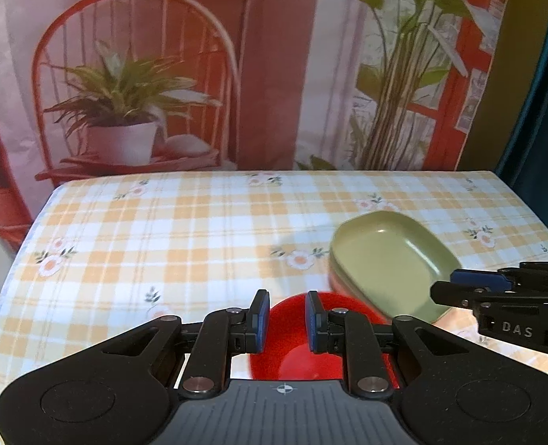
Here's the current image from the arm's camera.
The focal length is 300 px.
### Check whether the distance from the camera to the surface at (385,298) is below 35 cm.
Yes.

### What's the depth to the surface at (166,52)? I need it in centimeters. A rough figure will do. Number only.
38

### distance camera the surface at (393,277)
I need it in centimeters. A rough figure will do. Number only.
30

